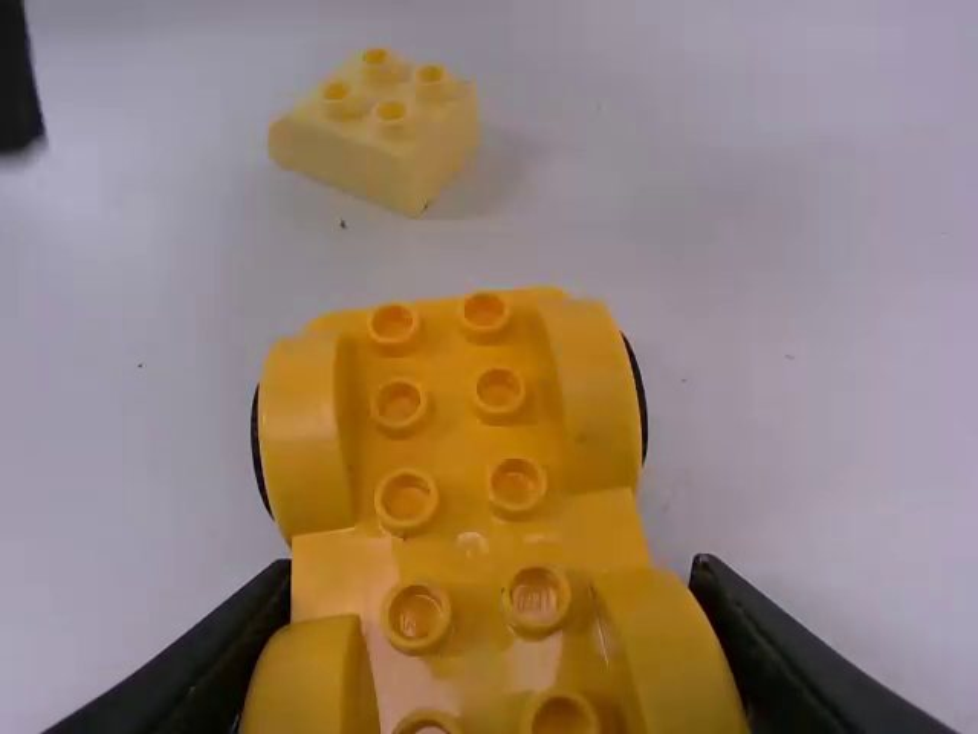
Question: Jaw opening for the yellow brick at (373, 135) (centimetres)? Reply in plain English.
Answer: The yellow brick at (373, 135) is approximately 4.4 centimetres in width.

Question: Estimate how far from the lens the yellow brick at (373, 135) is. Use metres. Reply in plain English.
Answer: The yellow brick at (373, 135) is at a depth of 0.144 metres.

